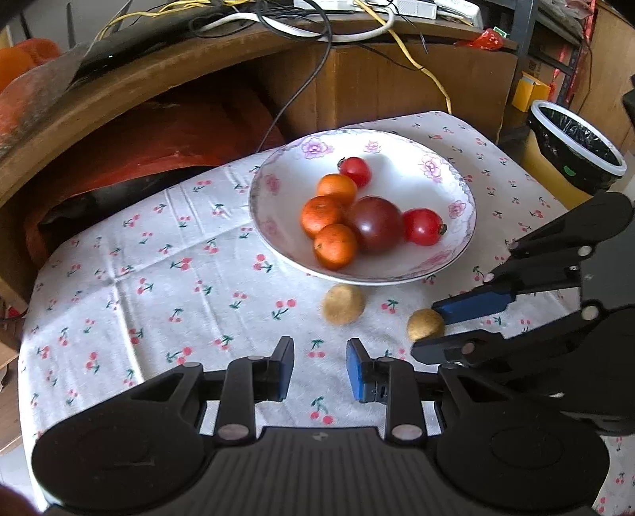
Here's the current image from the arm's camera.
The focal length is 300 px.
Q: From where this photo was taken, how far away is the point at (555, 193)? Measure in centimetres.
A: Roughly 44.8 centimetres
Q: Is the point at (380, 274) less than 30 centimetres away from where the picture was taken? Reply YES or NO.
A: YES
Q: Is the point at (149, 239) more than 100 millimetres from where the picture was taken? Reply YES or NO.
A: YES
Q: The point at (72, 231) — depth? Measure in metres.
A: Roughly 0.235 metres
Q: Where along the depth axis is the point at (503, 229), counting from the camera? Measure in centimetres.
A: Roughly 23.8 centimetres
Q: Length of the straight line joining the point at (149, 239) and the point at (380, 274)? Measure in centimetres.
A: Roughly 20.0 centimetres
